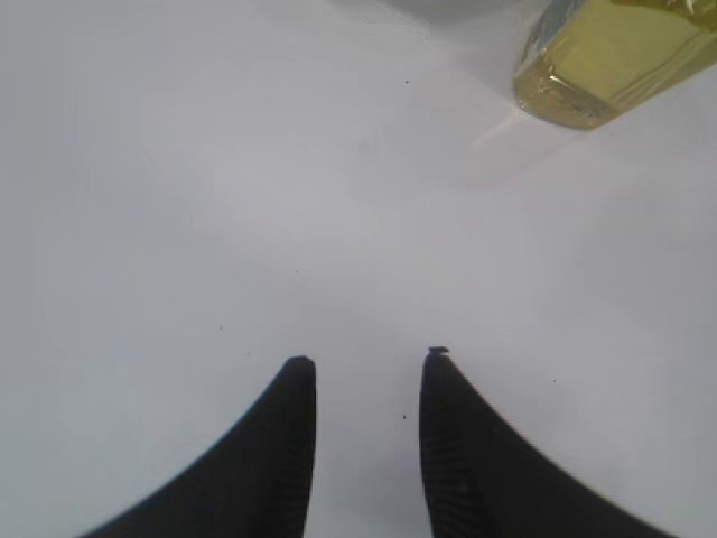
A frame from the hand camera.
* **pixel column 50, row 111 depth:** 0.315 m
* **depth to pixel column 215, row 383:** 0.309 m
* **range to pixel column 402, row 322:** 0.310 m
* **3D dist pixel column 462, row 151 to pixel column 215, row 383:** 0.190 m
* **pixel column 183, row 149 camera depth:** 0.314 m
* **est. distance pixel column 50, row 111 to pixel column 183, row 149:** 0.078 m
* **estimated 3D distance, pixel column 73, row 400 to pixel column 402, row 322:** 0.188 m
